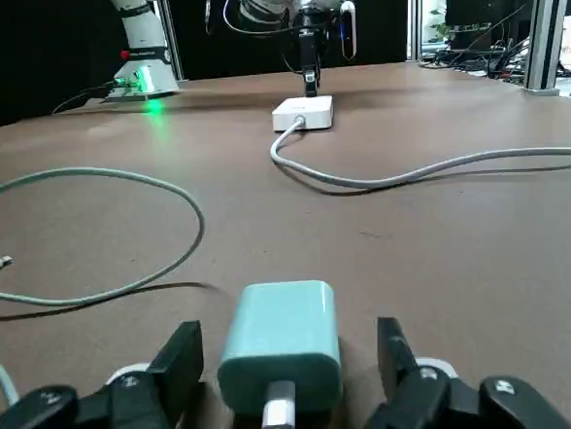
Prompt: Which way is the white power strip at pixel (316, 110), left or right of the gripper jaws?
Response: right

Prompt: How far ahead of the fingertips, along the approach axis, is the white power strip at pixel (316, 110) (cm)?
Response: approximately 41.3 centimeters

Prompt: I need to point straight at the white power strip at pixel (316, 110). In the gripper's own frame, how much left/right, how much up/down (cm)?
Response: right: 1.3 centimeters, up: 13.4 centimeters

